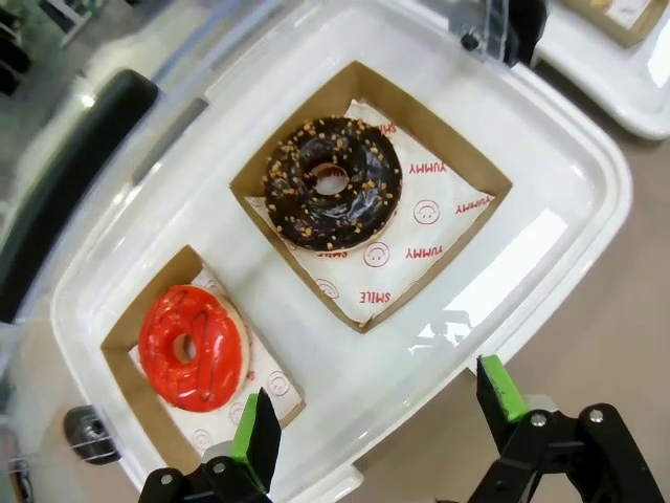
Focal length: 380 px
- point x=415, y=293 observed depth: 237 millimetres
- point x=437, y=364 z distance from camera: 228 millimetres
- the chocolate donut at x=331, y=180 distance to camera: 249 millimetres
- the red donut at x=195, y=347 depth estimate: 257 millimetres
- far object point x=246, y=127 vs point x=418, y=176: point x=246, y=127
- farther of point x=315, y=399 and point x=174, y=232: point x=174, y=232
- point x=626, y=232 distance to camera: 216 millimetres
